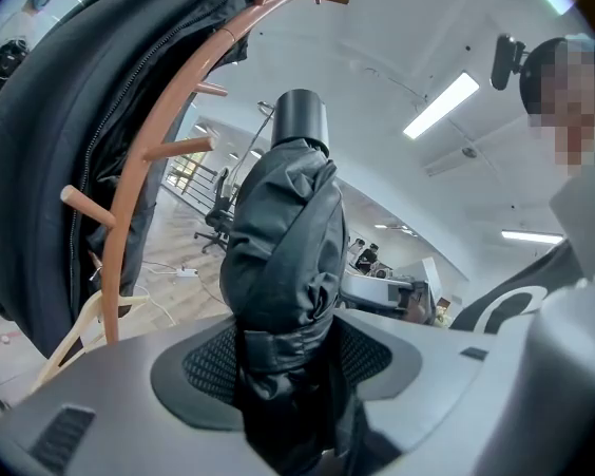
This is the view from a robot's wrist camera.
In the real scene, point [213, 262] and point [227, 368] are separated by 2.22m, point to point.
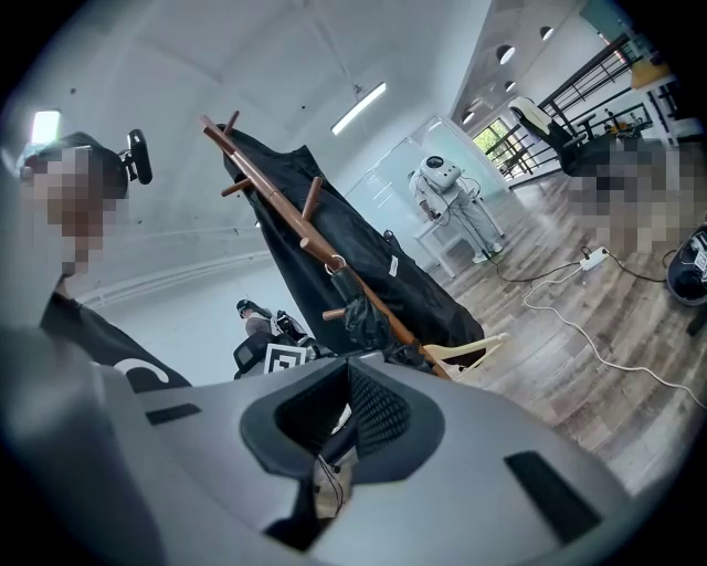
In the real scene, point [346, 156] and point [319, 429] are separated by 4.75m, point to point.
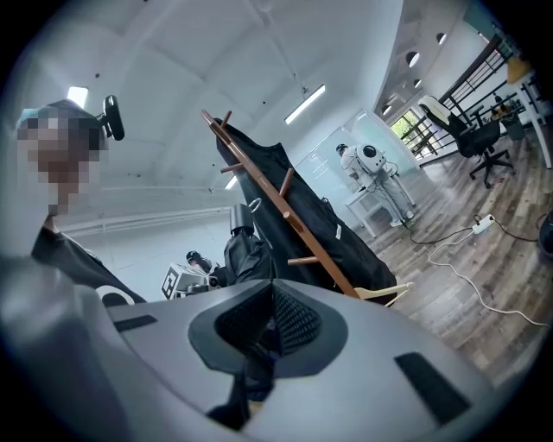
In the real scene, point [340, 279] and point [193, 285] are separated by 0.38m, point to point.
